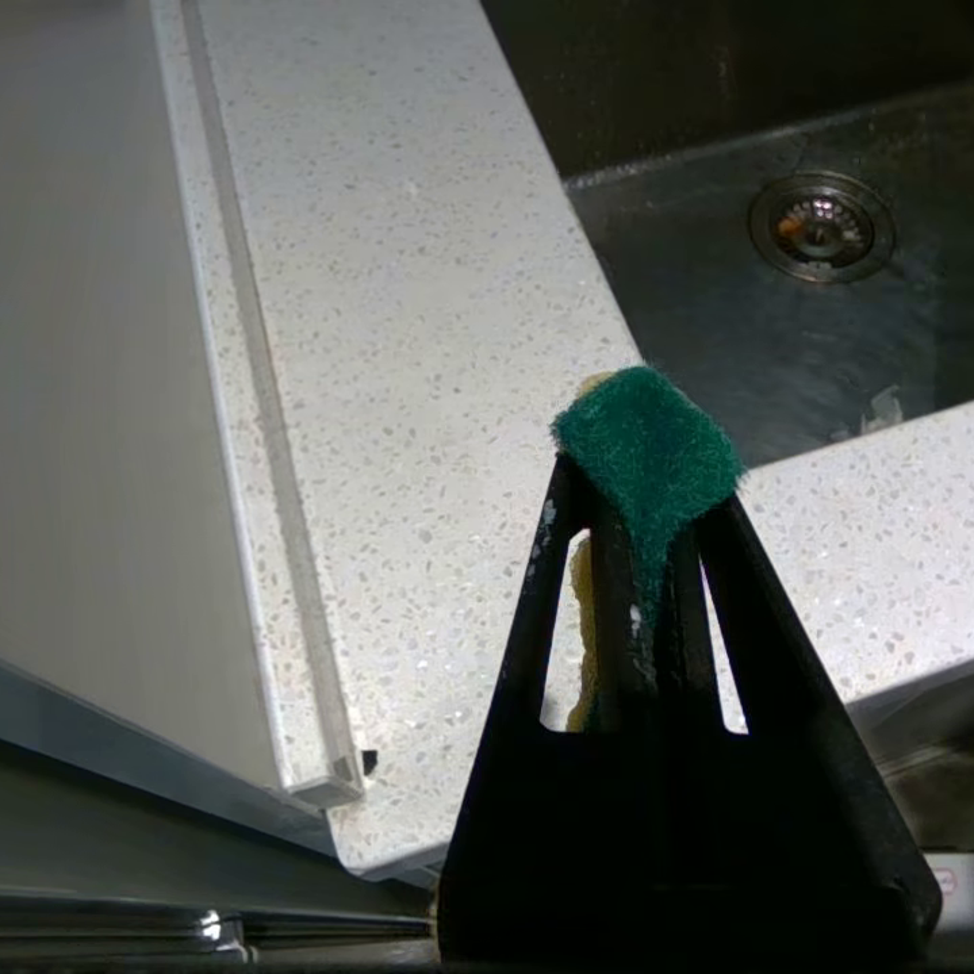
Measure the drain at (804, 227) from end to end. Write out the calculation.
Real span ≈ 11.8 cm
Edge pixels: (750, 227), (893, 227)
Span in pixels = 893 - 750 = 143 px
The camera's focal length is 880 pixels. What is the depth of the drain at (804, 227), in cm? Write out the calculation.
Distance = focal length · real span / span in pixels = 880 · 11.8 / 143 = 72.6 cm
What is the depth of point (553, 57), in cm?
63.9
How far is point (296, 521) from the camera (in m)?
0.347
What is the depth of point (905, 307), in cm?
67.8
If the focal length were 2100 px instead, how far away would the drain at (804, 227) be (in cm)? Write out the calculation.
Distance = focal length · real span / span in pixels = 2100 · 11.8 / 143 = 173.3 cm
